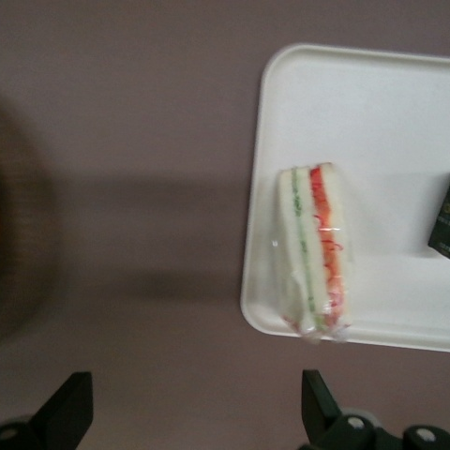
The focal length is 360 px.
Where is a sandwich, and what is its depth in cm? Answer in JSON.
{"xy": [314, 250], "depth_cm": 28.6}
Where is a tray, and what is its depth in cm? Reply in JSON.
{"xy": [397, 102], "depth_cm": 31.6}
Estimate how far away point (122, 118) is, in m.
0.331
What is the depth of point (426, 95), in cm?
31.4
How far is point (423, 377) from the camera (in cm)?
38.0
